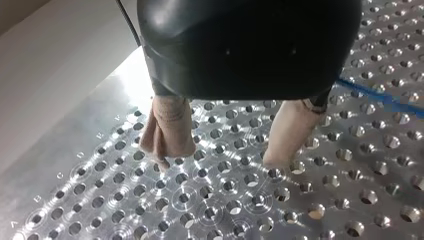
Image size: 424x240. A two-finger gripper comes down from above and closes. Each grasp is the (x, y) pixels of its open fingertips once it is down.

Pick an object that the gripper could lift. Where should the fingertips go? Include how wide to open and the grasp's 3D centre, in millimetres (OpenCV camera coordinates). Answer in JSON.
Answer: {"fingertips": [[345, 80], [365, 115]], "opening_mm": 32, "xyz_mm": [90, -21, 198]}

